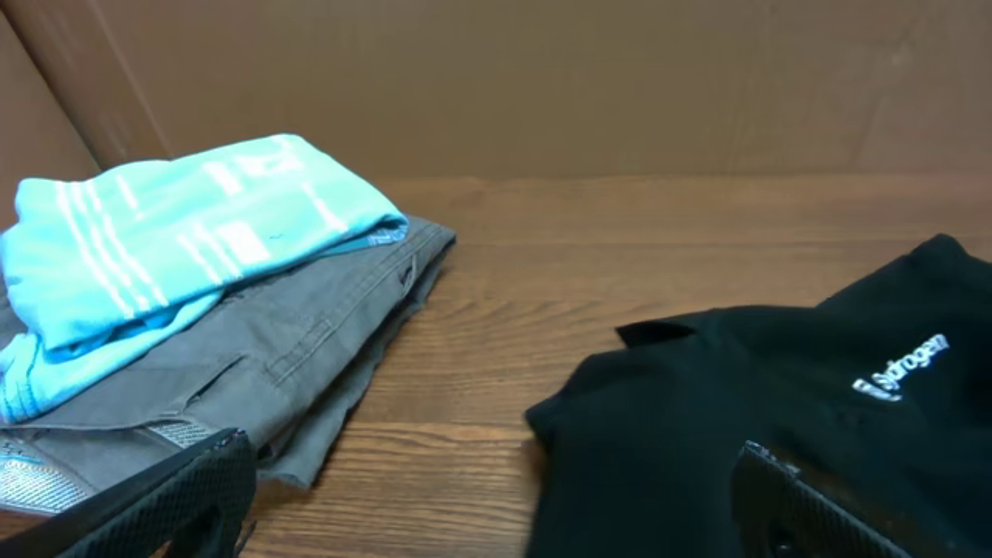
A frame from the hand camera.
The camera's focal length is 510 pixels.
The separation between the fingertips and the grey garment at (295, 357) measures 7.7in.
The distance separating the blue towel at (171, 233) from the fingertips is 12.2in.
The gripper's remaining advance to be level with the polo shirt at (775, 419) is 5.3in.
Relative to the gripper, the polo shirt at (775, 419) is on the right.
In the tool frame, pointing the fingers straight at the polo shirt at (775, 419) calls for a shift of 5.8in right and 4.3in down.
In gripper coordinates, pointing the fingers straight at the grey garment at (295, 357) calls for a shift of 4.1in left and 3.1in down.
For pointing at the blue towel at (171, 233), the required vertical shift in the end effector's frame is down.
